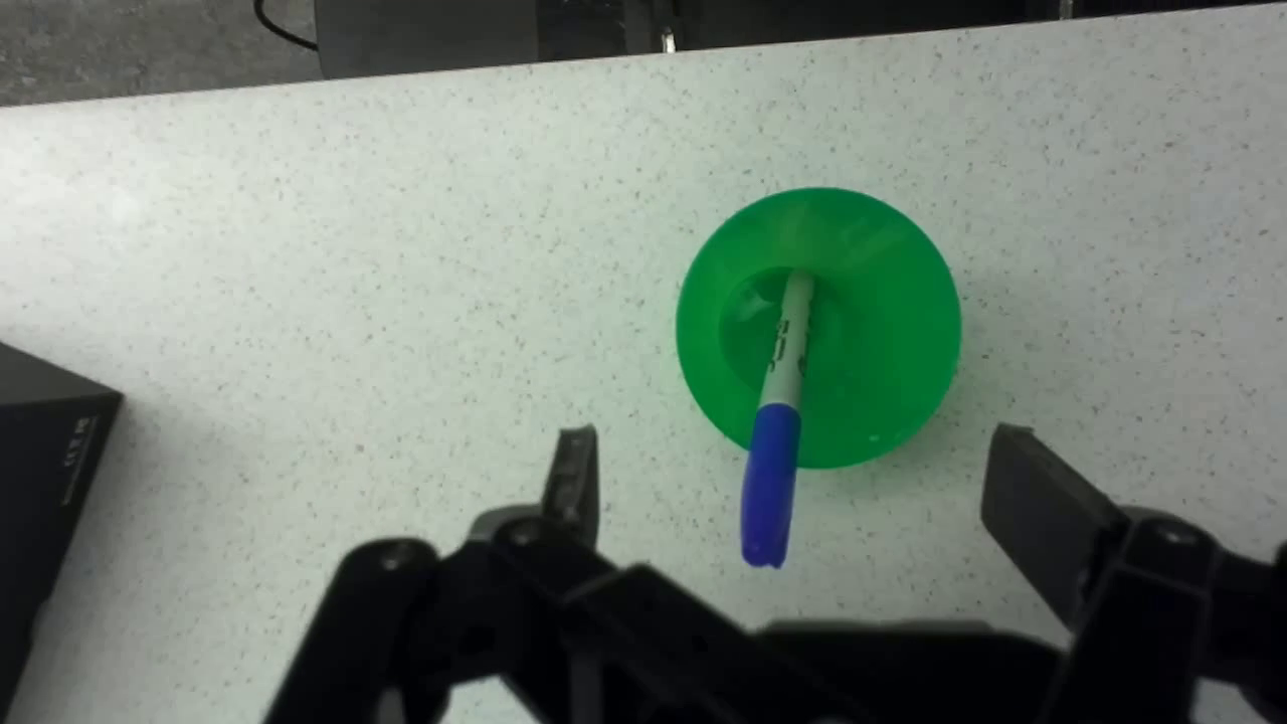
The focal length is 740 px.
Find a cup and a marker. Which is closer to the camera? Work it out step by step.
Cup: at (896, 333), depth ≈ 23.8 cm
Marker: at (771, 482), depth ≈ 18.3 cm
Depths: 18.3 < 23.8
Closer: marker
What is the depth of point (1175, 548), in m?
0.111
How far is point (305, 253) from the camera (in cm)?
29.3
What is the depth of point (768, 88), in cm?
28.0
